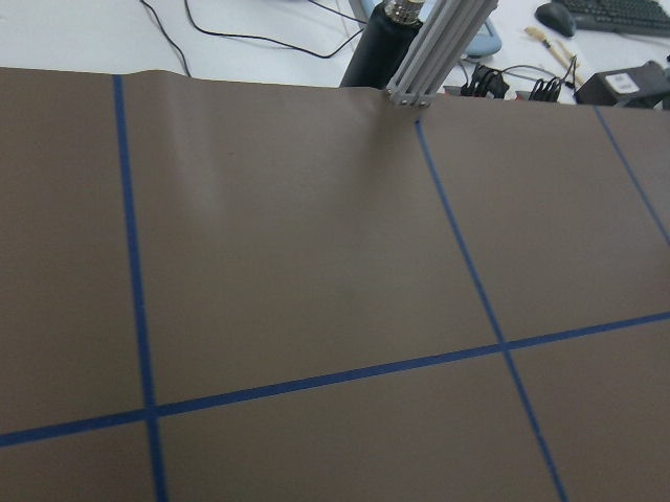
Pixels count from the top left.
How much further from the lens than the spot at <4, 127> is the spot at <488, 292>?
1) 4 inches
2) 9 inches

1)

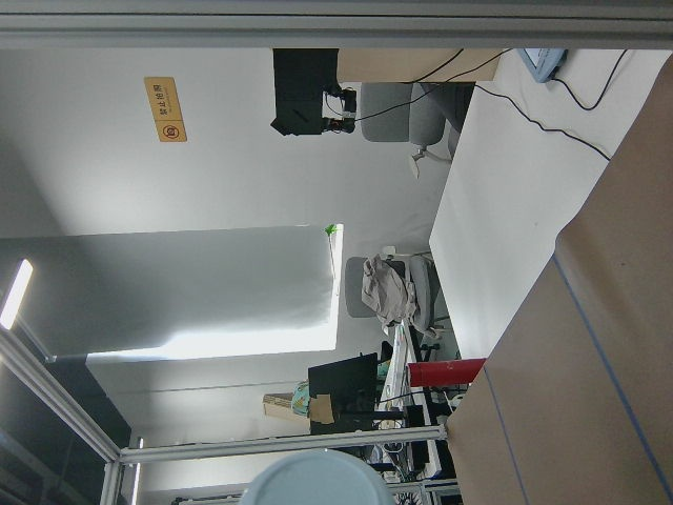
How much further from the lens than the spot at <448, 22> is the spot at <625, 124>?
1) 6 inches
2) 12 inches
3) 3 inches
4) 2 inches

2)

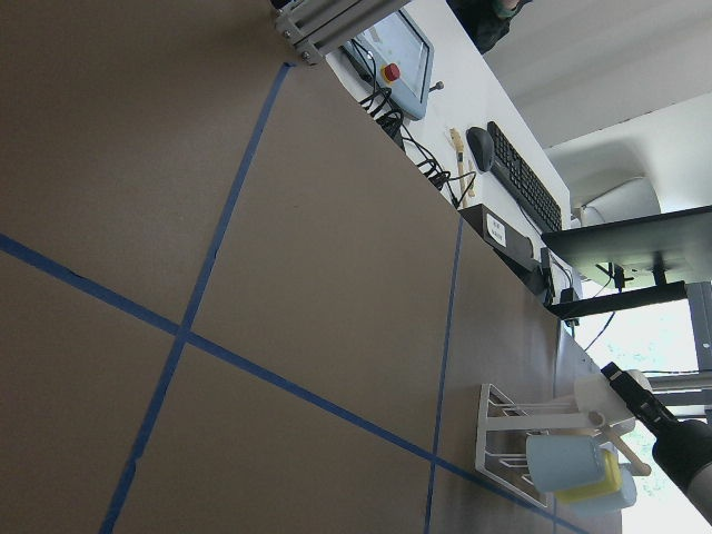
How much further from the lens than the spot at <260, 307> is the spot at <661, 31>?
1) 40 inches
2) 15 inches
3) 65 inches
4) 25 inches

3)

